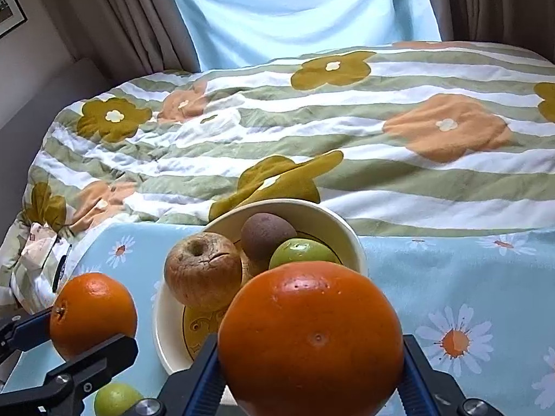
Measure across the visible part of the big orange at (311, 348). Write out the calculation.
Physical size ≈ 5.7 cm
Edges: (218, 352), (402, 346)
Size in the image = √((402 - 218)² + (352 - 346)²) = 184 px
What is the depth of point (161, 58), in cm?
128.3
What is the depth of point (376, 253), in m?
0.302
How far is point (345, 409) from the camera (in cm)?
8.8
